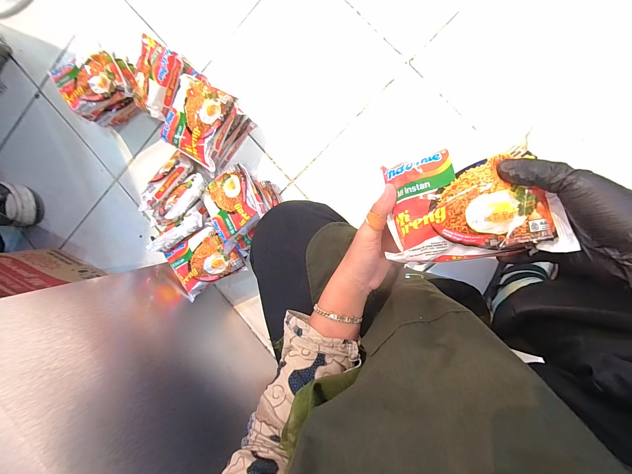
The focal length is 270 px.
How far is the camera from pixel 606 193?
0.187 metres

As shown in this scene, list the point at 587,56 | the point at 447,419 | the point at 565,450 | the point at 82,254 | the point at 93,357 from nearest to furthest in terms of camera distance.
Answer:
the point at 565,450 < the point at 447,419 < the point at 93,357 < the point at 587,56 < the point at 82,254

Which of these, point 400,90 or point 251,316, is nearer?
point 400,90

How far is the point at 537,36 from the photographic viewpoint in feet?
1.474

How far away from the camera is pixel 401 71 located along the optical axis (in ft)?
1.610

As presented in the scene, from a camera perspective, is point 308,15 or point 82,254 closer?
point 308,15

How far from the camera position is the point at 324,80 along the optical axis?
1.712ft

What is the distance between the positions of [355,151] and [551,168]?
0.354 metres

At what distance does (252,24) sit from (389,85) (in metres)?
0.296

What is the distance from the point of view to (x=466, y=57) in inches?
18.48

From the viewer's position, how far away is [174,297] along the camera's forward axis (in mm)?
525

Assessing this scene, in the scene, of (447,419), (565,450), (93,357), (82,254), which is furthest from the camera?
(82,254)

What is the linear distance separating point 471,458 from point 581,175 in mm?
205

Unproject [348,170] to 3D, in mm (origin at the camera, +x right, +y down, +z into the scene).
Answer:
(63, -130, 532)

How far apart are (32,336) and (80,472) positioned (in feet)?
0.529

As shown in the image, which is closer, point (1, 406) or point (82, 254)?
point (1, 406)

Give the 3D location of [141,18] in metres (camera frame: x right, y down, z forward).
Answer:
(-0.368, -0.460, 0.571)

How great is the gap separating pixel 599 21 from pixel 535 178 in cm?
47.1

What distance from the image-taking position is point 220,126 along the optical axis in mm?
475

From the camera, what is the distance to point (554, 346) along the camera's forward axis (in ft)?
0.988

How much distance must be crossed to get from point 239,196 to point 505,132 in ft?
1.554

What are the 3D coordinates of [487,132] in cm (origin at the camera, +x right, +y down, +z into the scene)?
(30.0, -18.2, 47.4)

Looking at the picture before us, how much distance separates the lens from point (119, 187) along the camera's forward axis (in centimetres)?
61.6
